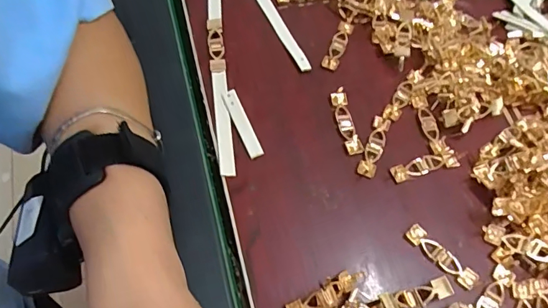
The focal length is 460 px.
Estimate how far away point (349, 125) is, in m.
0.328
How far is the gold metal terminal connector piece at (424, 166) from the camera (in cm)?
32.0
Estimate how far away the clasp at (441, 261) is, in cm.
29.3
